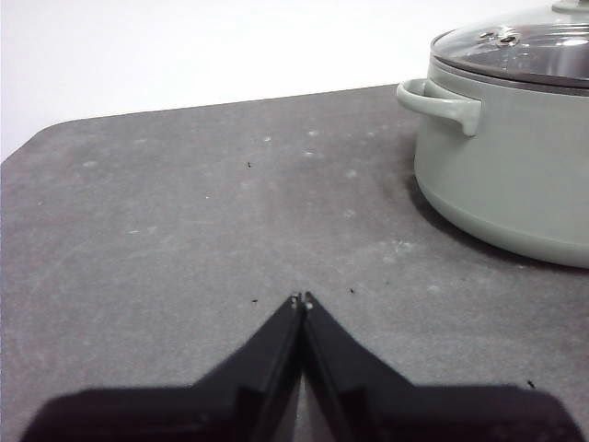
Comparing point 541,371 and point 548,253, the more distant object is point 548,253.
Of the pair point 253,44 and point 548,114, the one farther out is point 253,44.
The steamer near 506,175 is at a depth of 11 inches.
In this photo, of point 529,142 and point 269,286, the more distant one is point 269,286.
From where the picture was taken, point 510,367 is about 10 inches away.
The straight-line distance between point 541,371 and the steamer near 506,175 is 5 inches.
